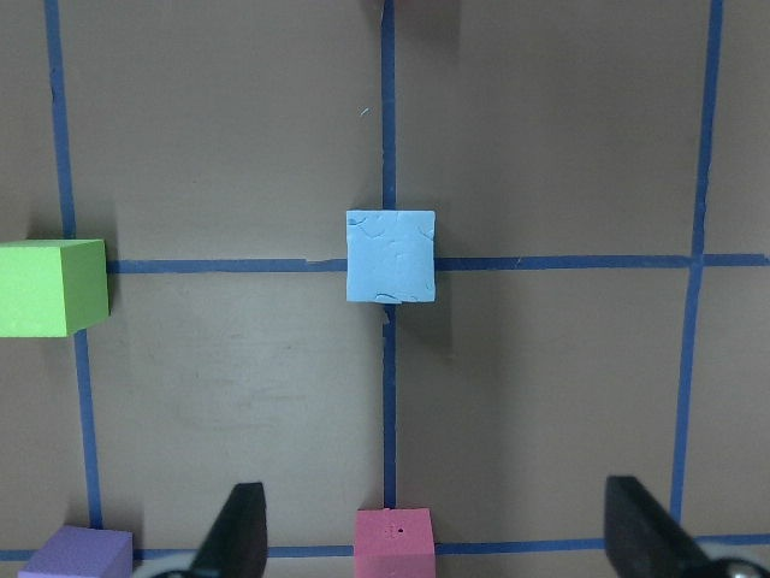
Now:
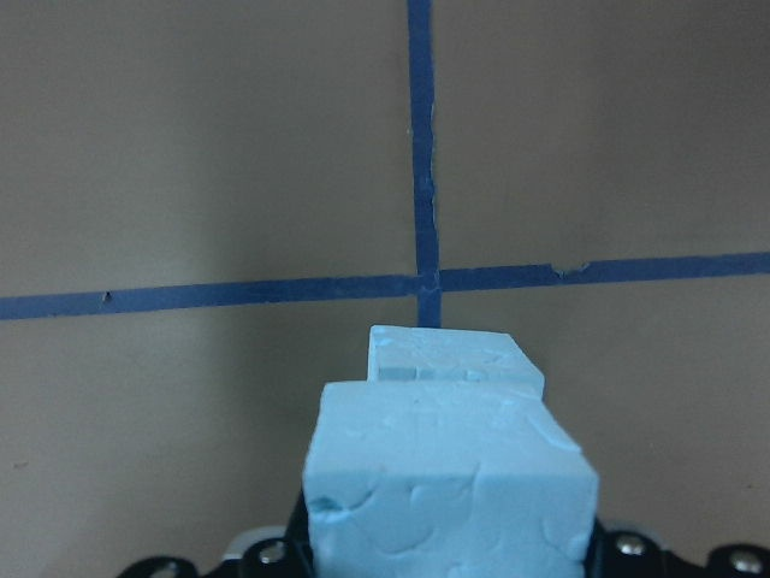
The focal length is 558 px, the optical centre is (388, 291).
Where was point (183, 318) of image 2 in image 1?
[559, 274]
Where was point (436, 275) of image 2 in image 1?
[701, 256]
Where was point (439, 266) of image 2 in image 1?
[703, 252]
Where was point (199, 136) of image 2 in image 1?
[583, 174]
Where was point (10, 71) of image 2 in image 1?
[489, 134]
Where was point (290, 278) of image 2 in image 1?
[621, 254]
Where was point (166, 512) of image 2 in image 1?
[530, 389]
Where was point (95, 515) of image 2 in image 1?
[489, 389]
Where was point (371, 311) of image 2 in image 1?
[663, 275]
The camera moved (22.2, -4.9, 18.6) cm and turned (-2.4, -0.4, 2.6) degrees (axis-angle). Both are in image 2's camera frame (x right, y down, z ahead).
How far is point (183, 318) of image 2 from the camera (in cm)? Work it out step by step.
Same point in image 1: (559, 274)
Lens distortion: small
Corrected for the turn = (559, 274) rotated by (2.4, 0.4, -2.6) degrees = (562, 243)
Shift in x = 562 − 183 = 379 px
Pixels from centre = 562 − 388 = 174 px
Depth = (focal length × move right − pixels from centre × move ahead) / shift = (558 × 22.2 − 174 × 18.6) / 379 = (12387.6 − 3236.4) / 379 = 9151.2 / 379 = 24.1 cm
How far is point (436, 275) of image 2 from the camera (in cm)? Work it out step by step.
Same point in image 1: (701, 256)
Lens distortion: small
Corrected for the turn = (701, 256) rotated by (2.4, 0.4, -2.6) degrees = (705, 218)
Shift in x = 705 − 436 = 269 px
Pixels from centre = 705 − 388 = 317 px
Depth = (focal length × move right − pixels from centre × move ahead) / shift = (558 × 22.2 − 317 × 18.6) / 269 = (12387.6 − 5896.2) / 269 = 6491.4 / 269 = 24.1 cm
